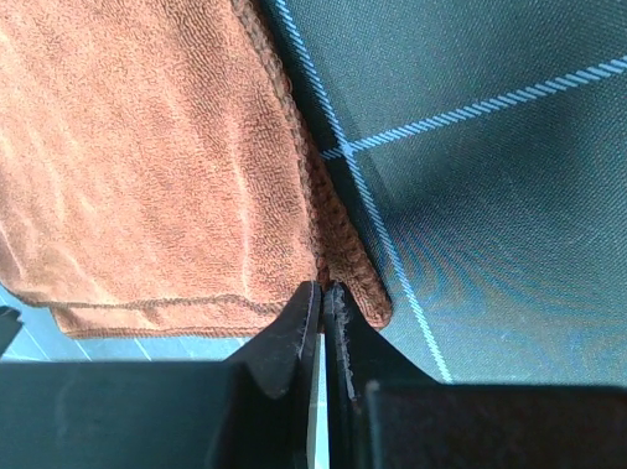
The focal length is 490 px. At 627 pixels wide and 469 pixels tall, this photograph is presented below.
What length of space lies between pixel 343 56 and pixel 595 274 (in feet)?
0.27

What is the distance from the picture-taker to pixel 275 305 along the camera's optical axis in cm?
18.9

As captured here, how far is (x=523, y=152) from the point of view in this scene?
4.24 inches

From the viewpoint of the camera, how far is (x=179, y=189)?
0.19 meters

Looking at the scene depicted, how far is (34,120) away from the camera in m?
0.22

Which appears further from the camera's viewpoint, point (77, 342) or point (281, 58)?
point (77, 342)

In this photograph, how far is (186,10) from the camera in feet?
0.45

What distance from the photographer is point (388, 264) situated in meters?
0.15

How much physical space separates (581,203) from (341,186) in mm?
65

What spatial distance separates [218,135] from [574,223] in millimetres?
106

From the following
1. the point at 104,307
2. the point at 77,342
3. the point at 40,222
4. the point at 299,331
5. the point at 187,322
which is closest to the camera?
the point at 299,331

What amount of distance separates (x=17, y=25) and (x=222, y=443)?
0.20 meters

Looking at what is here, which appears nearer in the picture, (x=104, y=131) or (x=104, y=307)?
(x=104, y=131)

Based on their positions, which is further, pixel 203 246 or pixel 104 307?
pixel 104 307

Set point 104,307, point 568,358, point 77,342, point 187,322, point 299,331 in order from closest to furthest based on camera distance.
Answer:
point 299,331
point 568,358
point 187,322
point 104,307
point 77,342

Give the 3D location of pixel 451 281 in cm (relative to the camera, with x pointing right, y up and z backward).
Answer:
(4.0, -1.4, -13.9)

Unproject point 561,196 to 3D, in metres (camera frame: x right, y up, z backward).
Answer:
(0.056, 0.009, -0.108)

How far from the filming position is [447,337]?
0.15 meters

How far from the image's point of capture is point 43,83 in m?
0.20

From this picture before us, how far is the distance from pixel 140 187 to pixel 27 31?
7.0 cm

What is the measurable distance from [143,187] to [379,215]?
0.349ft

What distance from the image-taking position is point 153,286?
24.4 cm

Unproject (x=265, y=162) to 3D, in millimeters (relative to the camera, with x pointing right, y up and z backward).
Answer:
(-15, 22, -151)
